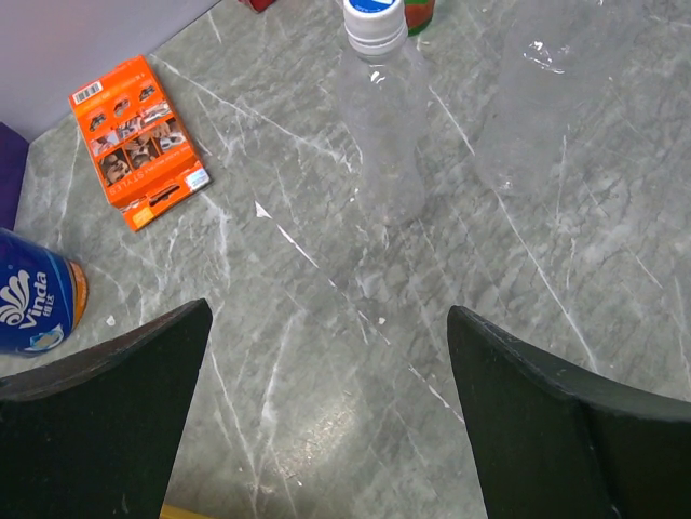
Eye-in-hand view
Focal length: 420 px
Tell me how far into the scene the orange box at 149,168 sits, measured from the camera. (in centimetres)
approximately 42.9 centimeters
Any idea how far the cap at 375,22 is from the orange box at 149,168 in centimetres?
approximately 31.0 centimeters
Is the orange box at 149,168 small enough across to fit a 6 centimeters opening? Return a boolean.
false
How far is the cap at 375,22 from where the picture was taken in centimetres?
approximately 20.5 centimeters
